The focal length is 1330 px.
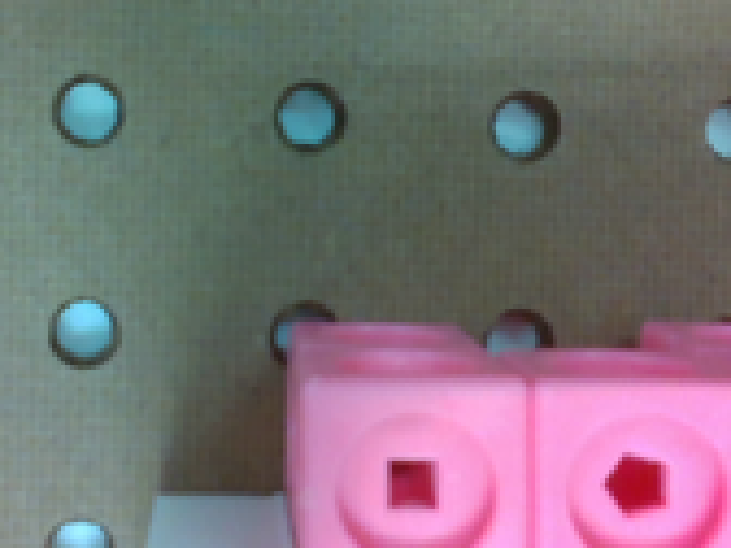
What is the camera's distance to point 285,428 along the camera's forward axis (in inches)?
6.11

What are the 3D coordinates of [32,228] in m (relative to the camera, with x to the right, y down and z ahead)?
(-0.038, -0.005, 0.149)

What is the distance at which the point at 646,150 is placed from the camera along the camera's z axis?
15.8cm

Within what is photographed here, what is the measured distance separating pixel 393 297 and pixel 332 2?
0.035 m

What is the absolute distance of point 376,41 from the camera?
152mm

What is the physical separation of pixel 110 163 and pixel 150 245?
1.0 centimetres

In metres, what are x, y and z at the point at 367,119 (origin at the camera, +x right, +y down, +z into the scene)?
(0.000, -0.018, 0.153)

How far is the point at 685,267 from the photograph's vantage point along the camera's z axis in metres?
0.160

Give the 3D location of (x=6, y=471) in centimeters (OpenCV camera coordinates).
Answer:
(-4.1, 2.3, 15.1)

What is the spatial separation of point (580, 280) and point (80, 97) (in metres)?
0.062

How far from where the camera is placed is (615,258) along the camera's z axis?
6.26 inches

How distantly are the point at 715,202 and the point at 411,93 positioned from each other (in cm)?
3.8

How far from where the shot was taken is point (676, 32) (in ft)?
0.516

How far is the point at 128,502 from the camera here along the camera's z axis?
0.505 ft

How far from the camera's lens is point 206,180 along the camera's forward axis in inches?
5.96

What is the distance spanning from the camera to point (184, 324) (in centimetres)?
15.3
